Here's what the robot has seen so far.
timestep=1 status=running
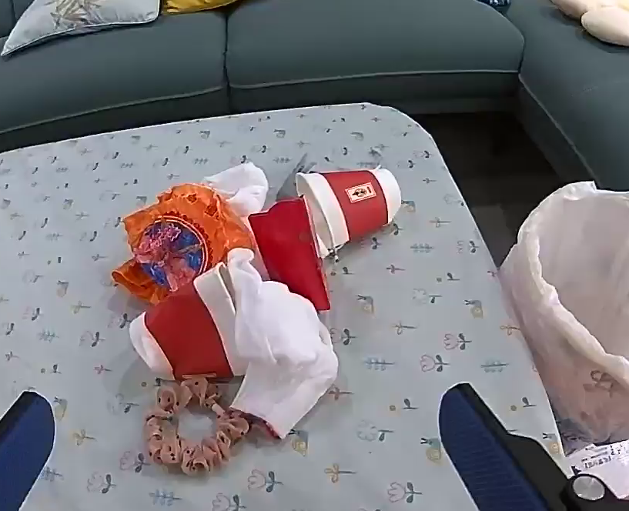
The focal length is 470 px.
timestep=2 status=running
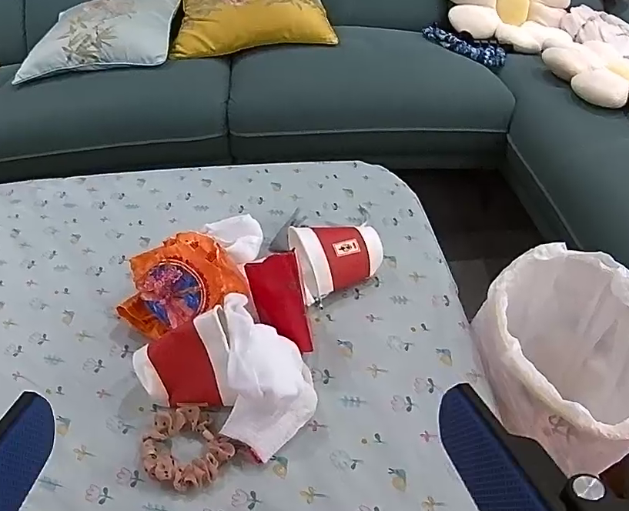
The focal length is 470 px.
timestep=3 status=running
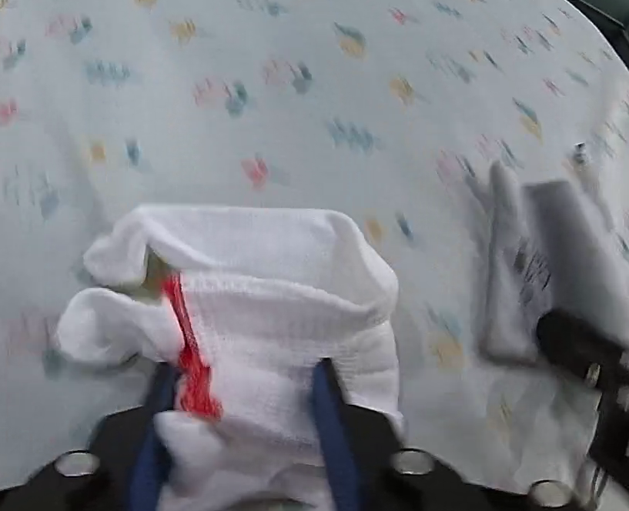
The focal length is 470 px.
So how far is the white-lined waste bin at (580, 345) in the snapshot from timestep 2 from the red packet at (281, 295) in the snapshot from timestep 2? 432 millimeters
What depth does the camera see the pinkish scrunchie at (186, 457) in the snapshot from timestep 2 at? 356 millimeters
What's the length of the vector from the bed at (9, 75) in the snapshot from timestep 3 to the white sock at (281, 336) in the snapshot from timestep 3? 148 millimeters
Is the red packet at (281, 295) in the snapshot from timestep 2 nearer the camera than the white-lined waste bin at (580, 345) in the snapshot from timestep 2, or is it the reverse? The red packet
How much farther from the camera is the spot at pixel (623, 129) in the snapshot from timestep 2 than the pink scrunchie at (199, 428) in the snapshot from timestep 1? 562 millimeters
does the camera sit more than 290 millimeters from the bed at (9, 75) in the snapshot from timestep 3 No
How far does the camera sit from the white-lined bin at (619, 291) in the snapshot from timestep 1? 508 millimeters
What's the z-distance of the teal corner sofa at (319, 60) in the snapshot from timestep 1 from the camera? 937 millimeters
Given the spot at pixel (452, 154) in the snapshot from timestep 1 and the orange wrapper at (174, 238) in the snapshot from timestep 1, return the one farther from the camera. The spot at pixel (452, 154) in the snapshot from timestep 1
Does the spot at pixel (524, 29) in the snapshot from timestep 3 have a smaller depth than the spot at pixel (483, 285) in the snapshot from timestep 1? Yes
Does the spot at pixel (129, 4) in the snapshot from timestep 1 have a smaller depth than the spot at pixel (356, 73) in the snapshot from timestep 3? No
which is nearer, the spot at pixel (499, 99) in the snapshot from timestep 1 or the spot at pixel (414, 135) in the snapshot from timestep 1 The spot at pixel (414, 135) in the snapshot from timestep 1
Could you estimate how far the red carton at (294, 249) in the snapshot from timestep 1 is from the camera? 364 millimeters
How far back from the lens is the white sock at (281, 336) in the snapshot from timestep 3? 119 millimeters
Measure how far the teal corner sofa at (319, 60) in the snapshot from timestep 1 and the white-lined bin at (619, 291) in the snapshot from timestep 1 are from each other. 723 millimeters
